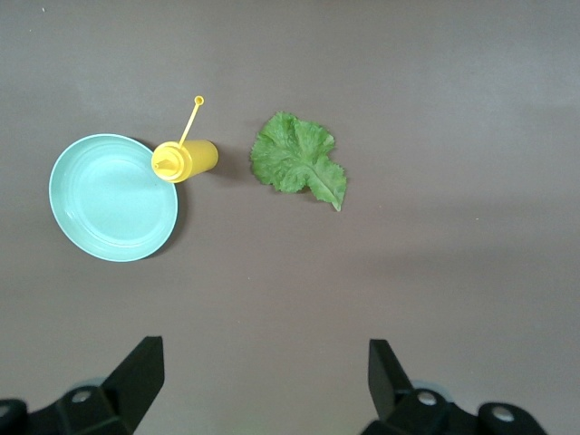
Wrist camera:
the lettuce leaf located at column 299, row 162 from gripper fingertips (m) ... 0.396
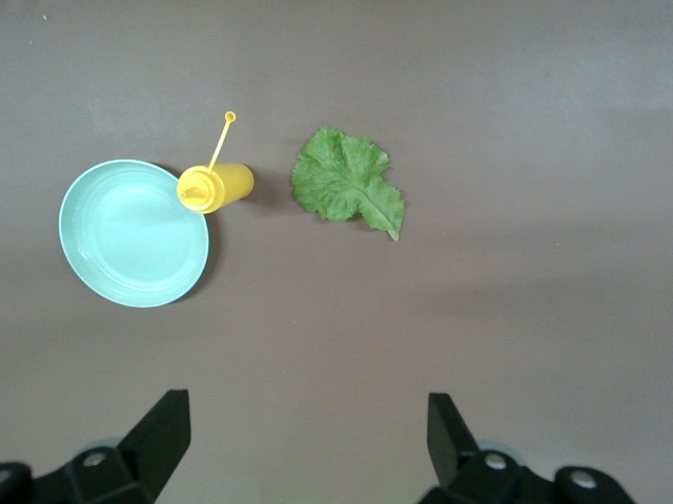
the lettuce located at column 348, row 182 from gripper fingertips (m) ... 0.396
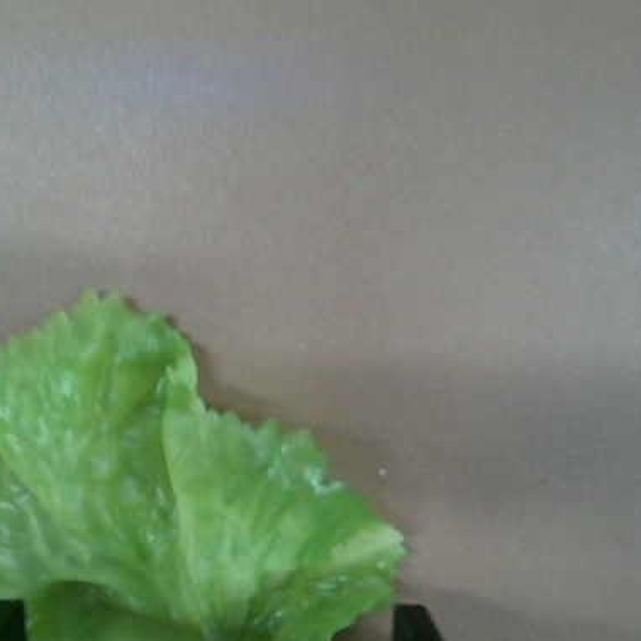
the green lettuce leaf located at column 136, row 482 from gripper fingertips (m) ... 0.043
